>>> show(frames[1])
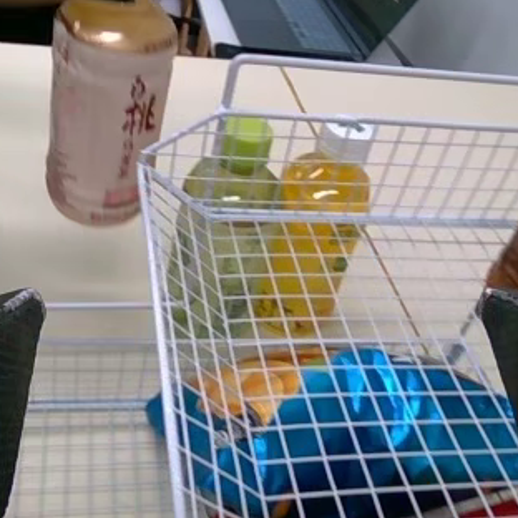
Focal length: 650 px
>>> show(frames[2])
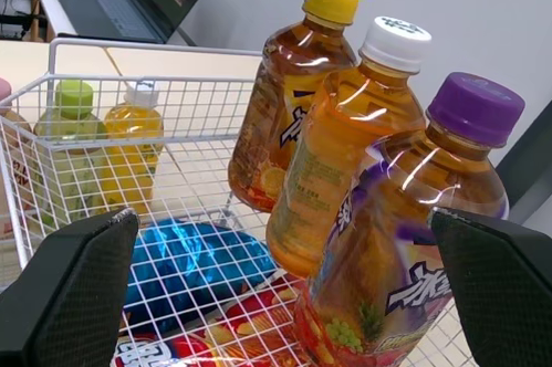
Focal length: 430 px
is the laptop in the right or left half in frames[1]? right
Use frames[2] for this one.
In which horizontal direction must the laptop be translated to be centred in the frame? right
